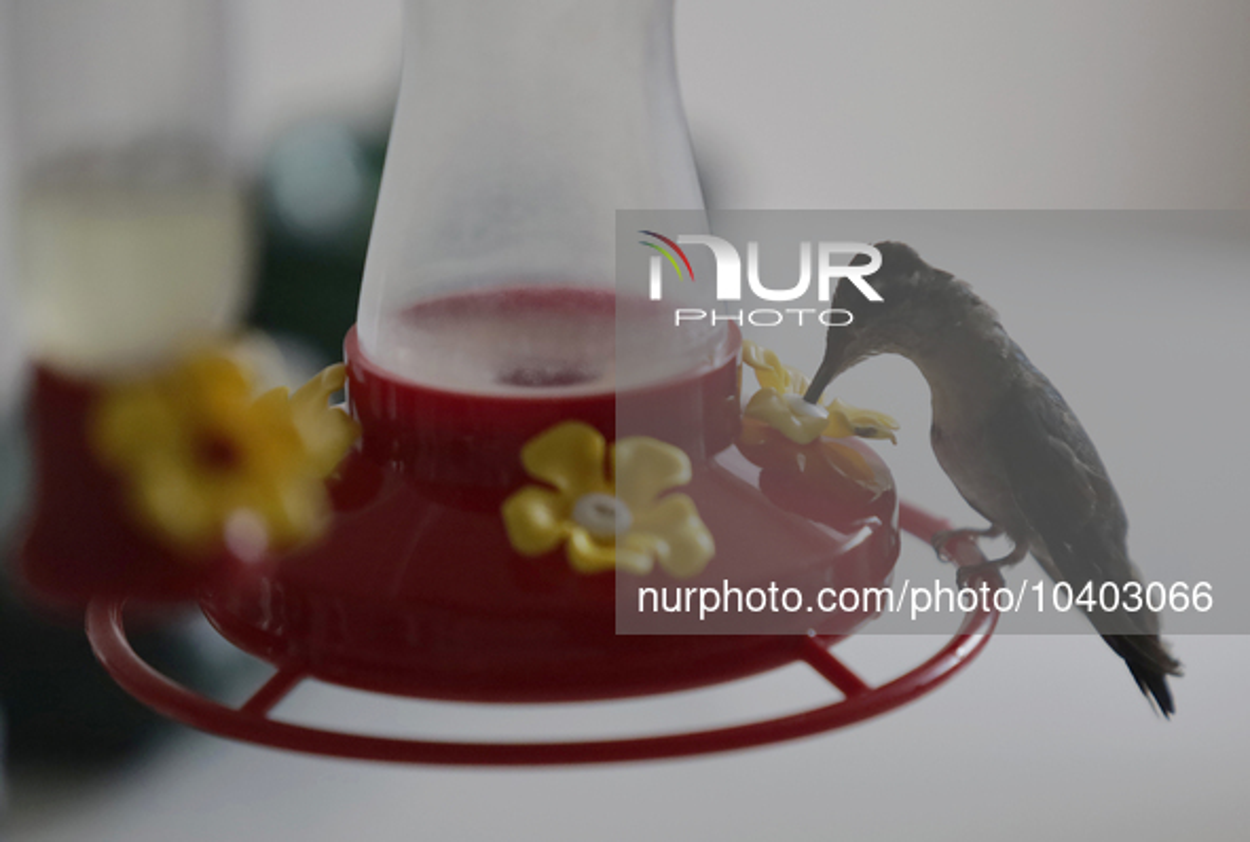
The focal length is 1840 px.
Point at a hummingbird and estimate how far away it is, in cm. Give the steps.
Position in the image: (1007, 447)
Opposite edges: (864, 261), (1172, 709)
Apparent size = sqrt((1172 - 864)^2 + (709 - 261)^2) = 544 px
Real size ≈ 10.4 cm
Distance from the camera = focal length * real size / apparent size = 1840 * 10.4 / 544 = 35.2 cm
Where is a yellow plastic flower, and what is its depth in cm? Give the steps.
Position in the image: (223, 451)
Opposite edges: (94, 441), (339, 460)
Apparent size = sqrt((339 - 94)^2 + (460 - 441)^2) = 246 px
Real size ≈ 4.5 cm
Distance from the camera = focal length * real size / apparent size = 1840 * 4.5 / 246 = 33.7 cm
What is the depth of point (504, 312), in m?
0.339
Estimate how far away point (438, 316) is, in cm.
33.6
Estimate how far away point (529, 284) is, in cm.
34.3
